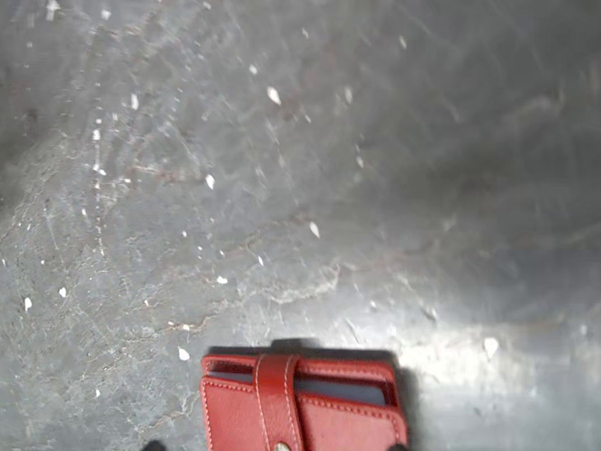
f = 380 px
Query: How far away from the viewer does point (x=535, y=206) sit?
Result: 13.2cm.
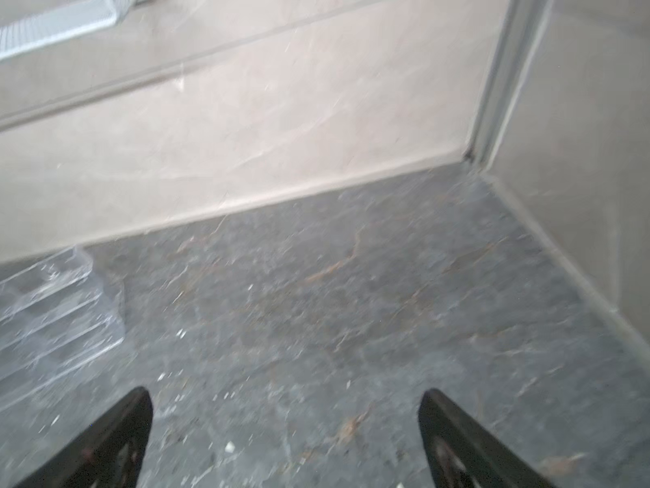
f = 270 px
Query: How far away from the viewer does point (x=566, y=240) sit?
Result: 38.3cm.
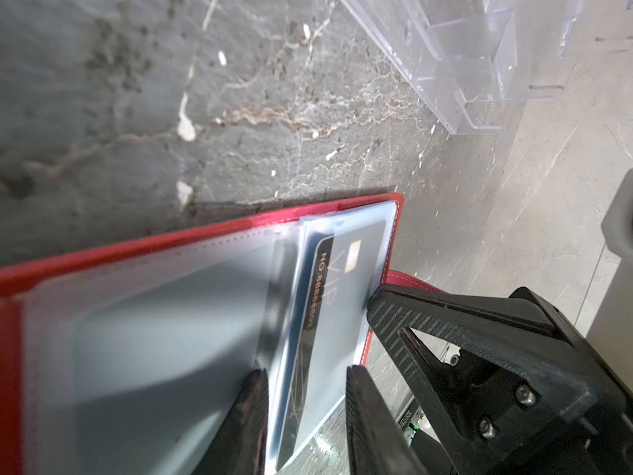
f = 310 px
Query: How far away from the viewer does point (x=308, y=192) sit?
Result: 9.8cm.
